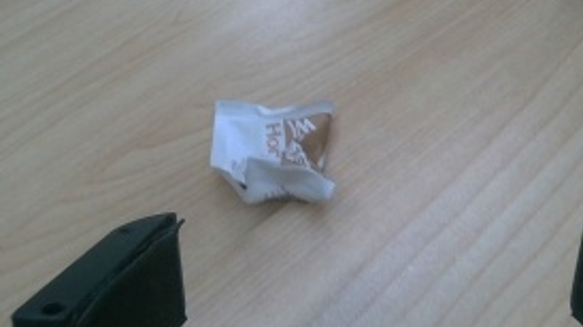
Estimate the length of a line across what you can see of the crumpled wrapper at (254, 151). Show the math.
Actual span: about 4.3 cm
Opposite edges: (211, 151), (324, 151)
Span in the image = 324 - 211 = 113 px
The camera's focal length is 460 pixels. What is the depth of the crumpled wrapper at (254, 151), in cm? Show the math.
Depth = focal length * actual span / span in the image = 460 * 4.3 / 113 = 17.5 cm
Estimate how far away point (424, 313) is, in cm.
15.1
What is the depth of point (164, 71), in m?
0.208
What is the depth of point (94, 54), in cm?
21.6
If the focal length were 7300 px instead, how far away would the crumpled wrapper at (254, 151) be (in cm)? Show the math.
Depth = focal length * actual span / span in the image = 7300 * 4.3 / 113 = 277.8 cm
